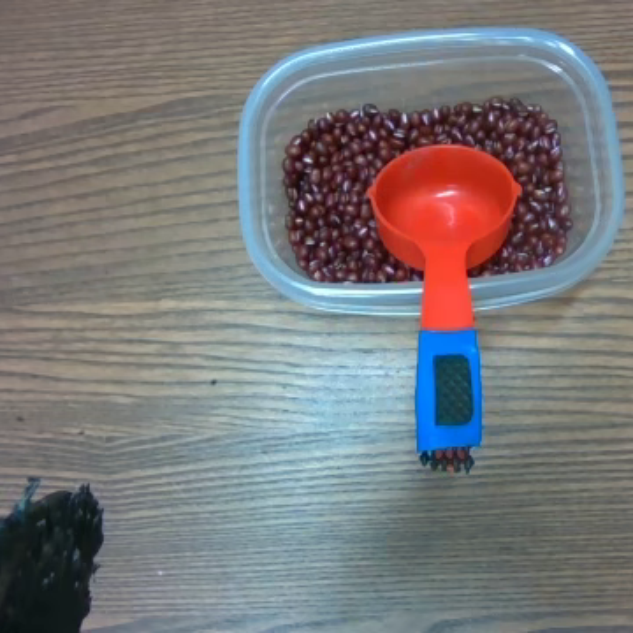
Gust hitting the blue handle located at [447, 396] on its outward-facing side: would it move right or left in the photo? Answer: left
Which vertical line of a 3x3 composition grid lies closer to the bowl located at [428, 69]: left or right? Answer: right
